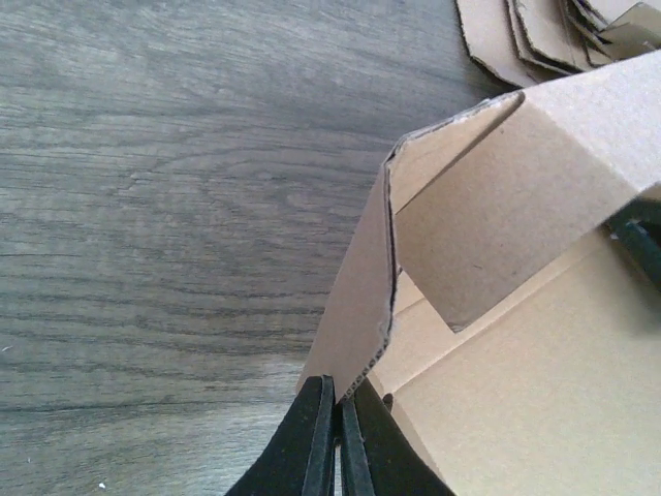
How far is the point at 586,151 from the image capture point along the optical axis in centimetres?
8.2

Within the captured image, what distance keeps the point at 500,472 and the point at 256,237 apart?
168mm

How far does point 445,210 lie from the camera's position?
9.7 centimetres

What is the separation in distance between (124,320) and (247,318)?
0.055 meters

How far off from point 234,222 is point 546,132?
161mm

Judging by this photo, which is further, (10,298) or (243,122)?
(243,122)

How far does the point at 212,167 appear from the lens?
21.7 centimetres

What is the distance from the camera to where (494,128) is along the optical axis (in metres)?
0.087

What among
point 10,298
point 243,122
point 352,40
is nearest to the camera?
point 10,298

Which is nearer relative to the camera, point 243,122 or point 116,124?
point 116,124

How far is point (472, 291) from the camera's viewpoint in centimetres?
10.3

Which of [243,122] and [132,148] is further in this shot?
[243,122]

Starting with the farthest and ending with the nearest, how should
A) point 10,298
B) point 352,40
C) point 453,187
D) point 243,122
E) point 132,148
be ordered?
point 352,40
point 243,122
point 132,148
point 10,298
point 453,187

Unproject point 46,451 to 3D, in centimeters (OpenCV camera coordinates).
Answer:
(-11.4, 7.9, 15.9)

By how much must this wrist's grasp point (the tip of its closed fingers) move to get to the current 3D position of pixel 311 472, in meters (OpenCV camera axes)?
(-0.004, -0.004, -0.040)

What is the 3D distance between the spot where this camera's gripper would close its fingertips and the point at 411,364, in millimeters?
116

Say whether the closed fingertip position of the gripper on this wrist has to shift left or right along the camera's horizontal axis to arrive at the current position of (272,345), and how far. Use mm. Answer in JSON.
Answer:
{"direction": "left", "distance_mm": 31}

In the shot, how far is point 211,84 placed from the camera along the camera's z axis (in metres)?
0.233

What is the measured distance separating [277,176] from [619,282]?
0.760ft

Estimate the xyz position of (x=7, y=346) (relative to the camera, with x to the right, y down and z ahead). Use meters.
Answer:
(-0.134, 0.039, 0.165)

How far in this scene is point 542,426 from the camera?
209 millimetres

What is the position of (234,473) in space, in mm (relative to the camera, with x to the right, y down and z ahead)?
(-44, 98, 177)

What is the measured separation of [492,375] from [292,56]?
0.225m

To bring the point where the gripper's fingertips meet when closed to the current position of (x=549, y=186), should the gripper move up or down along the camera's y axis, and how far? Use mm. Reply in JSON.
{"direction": "up", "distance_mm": 49}

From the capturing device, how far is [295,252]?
0.716 ft

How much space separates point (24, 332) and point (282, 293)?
0.112m

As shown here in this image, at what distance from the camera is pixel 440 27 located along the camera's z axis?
1.031 ft
